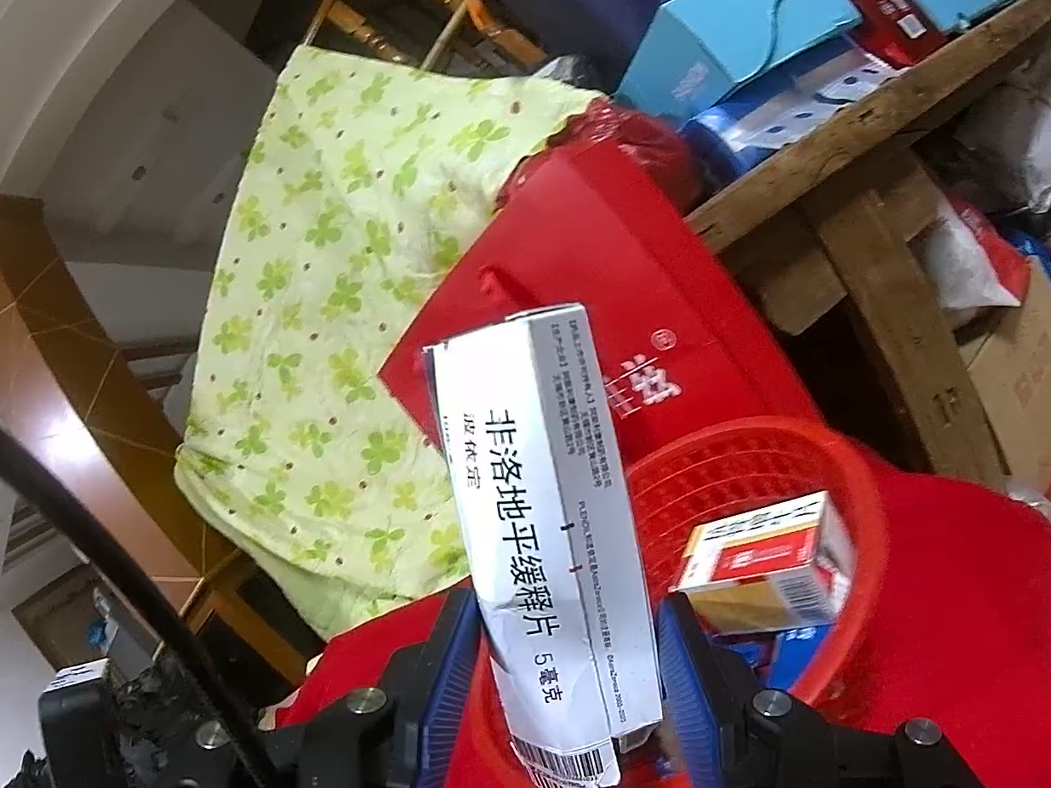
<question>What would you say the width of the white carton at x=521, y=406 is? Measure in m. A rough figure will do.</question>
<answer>0.03m</answer>
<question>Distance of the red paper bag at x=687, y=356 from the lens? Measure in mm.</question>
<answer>323mm</answer>
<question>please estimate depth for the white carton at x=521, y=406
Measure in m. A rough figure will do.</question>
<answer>0.10m</answer>
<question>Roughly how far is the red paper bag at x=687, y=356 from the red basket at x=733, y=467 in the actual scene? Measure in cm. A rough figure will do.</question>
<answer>8cm</answer>
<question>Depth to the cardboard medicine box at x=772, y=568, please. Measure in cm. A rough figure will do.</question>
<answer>22cm</answer>
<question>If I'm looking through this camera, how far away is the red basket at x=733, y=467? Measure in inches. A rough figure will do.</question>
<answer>13in</answer>
